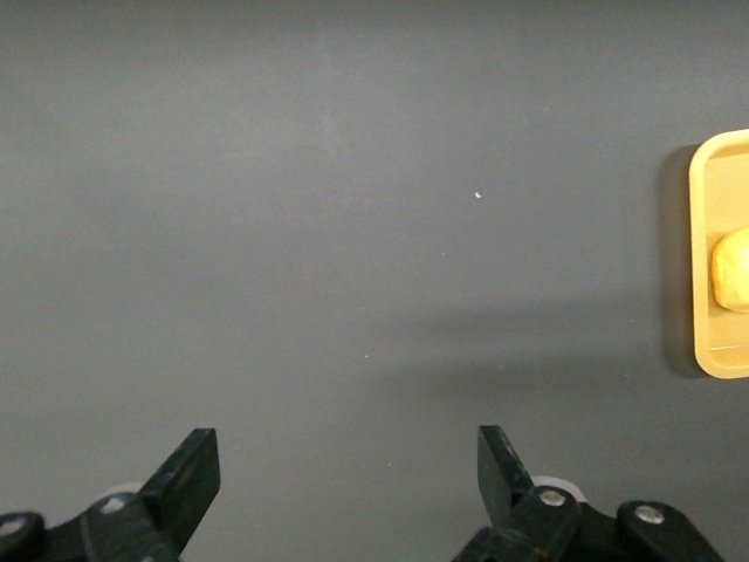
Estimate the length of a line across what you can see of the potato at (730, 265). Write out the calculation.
Physical size ~ 8.2 cm
Endpoints: (730, 233), (730, 310)
Size in the image = 310 - 233 = 77 px
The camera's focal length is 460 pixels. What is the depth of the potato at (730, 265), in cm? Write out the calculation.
Distance = focal length * physical size / size in the image = 460 * 8.2 / 77 = 49.0 cm
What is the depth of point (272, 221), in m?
0.52
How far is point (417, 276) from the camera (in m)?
0.52
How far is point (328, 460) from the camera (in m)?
0.57
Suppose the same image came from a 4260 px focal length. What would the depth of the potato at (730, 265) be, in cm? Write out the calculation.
Distance = focal length * physical size / size in the image = 4260 * 8.2 / 77 = 453.7 cm
